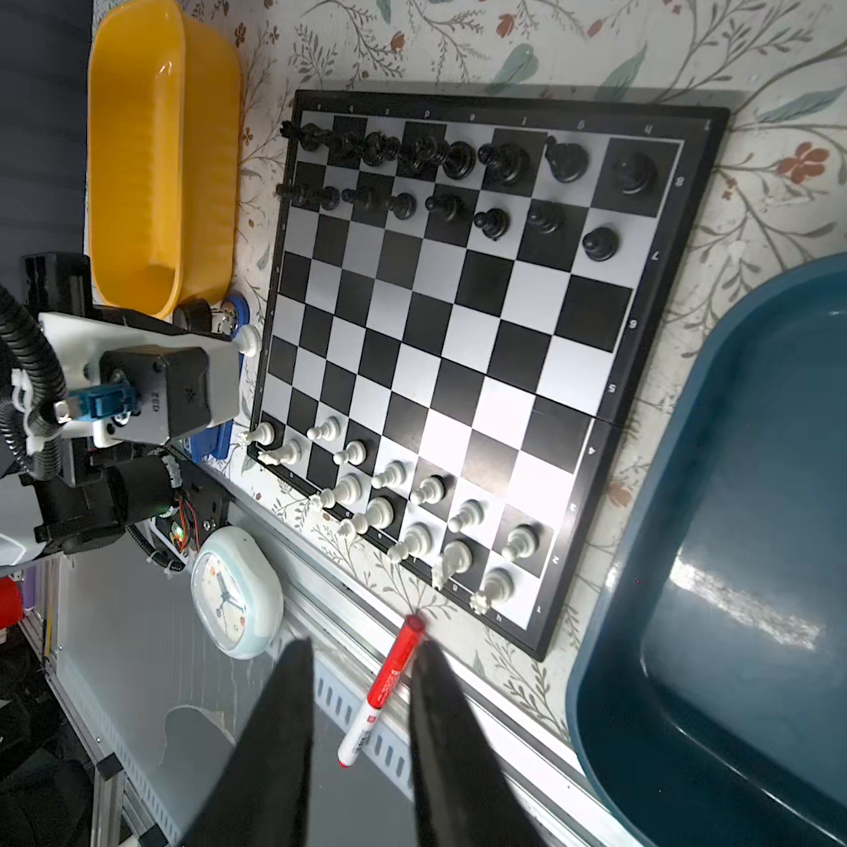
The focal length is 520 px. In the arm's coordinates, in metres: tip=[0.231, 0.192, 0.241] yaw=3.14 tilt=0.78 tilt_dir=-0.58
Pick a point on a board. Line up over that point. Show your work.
Board: at (468, 345)
Spot straight below the gripper: (640, 449)
Offset right in the image ≈ -0.092 m
Offset up in the image ≈ 0.051 m
Image right, in the arm's axes = (cos(yaw), sin(yaw)) = (cos(3.14), sin(3.14)) = (-1.000, 0.002)
Image up, in the arm's axes = (-sin(yaw), cos(yaw)) = (-0.002, -1.000)
Move = offset right · image right + offset up · image up = -0.092 · (-1.000, 0.002) + 0.051 · (-0.002, -1.000) = (0.092, -0.051) m
Target = tip + move = (0.231, 0.192) + (0.092, -0.051) = (0.323, 0.141) m
Distance to move = √(0.092² + (-0.051)²) = 0.105 m
Lined up before moving (within 0.02 m)? 0.105 ≥ 0.02, so no
